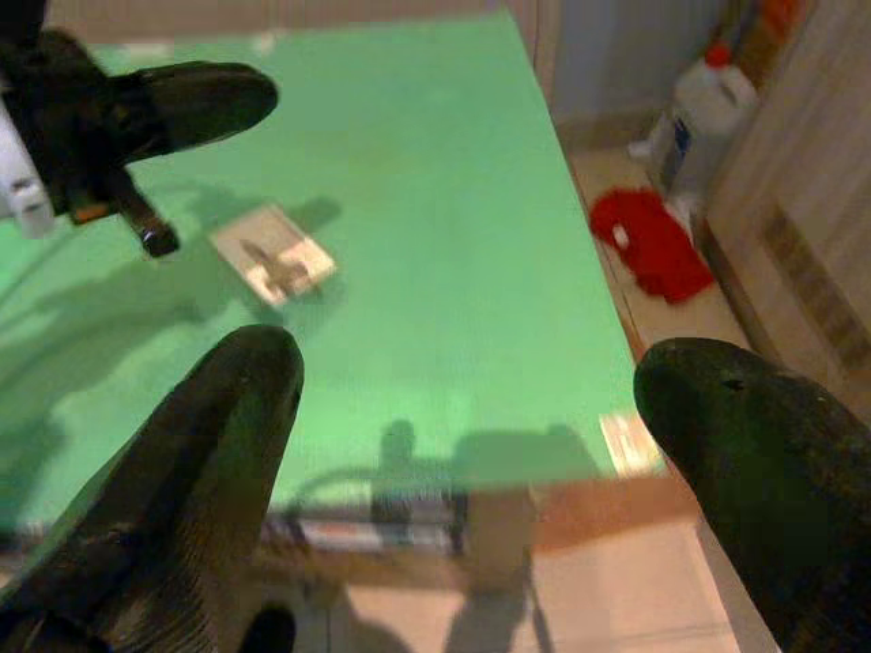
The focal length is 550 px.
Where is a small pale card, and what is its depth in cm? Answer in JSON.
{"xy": [276, 253], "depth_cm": 35.1}
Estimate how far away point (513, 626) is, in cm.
75.2
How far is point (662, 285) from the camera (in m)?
0.958
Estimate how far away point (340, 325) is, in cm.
32.1
